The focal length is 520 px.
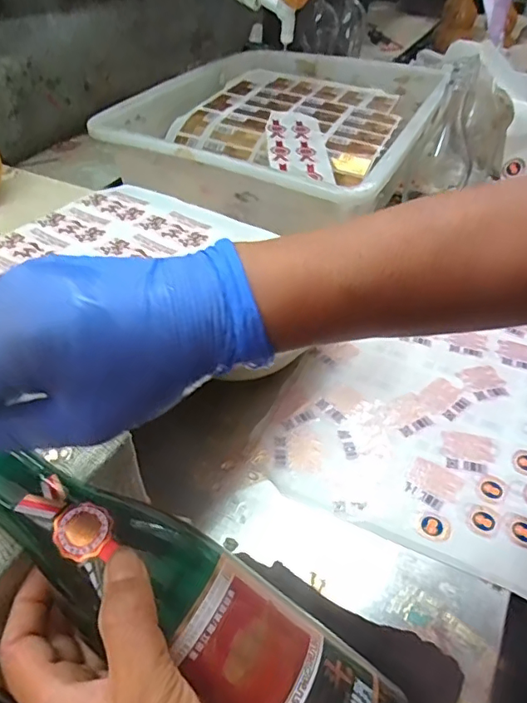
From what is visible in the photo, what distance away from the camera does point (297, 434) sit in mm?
494

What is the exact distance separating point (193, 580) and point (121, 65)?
1.029 metres

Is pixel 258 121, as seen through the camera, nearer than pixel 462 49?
Yes

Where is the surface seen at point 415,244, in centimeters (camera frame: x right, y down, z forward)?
(6.5, -4.6, 22.4)

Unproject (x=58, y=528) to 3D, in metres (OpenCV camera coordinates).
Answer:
(-0.094, 0.081, 0.239)

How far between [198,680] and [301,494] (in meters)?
0.234

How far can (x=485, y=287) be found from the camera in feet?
0.796

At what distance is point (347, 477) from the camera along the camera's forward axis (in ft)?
1.508

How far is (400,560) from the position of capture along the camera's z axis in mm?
402

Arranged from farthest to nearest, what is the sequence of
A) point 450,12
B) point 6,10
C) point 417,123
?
point 450,12 > point 6,10 > point 417,123

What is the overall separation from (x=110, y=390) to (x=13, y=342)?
3.7 cm

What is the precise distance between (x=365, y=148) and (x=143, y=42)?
604 millimetres

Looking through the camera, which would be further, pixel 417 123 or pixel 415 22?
pixel 415 22

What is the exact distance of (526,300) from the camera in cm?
25.2

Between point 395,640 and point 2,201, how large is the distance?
0.536 metres

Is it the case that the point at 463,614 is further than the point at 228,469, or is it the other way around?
the point at 228,469

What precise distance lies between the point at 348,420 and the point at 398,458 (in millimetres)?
58

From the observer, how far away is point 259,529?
1.401 ft

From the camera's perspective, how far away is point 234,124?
0.747 meters

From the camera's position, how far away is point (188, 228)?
50.5cm

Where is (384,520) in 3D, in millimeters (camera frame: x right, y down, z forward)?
(99, 139, 428)

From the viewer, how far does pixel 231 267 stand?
207mm

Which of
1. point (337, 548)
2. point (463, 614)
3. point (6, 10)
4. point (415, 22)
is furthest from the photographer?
point (415, 22)
